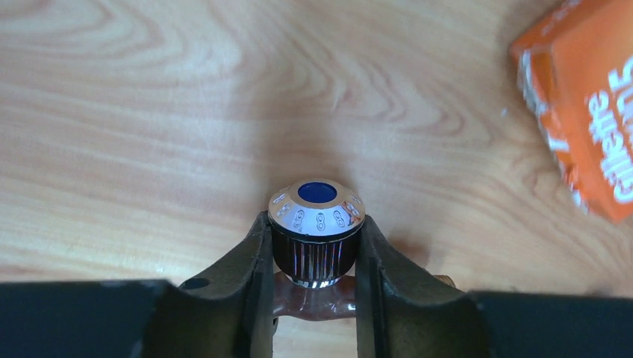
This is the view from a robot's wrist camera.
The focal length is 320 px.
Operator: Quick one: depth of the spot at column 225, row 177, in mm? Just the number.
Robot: 145
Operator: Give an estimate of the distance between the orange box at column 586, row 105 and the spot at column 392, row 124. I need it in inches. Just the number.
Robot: 3.0
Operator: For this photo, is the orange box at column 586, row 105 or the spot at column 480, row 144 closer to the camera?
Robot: orange box at column 586, row 105
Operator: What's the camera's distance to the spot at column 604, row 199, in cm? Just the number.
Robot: 14.6
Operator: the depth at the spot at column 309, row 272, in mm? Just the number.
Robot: 123
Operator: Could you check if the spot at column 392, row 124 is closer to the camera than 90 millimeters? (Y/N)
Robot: N
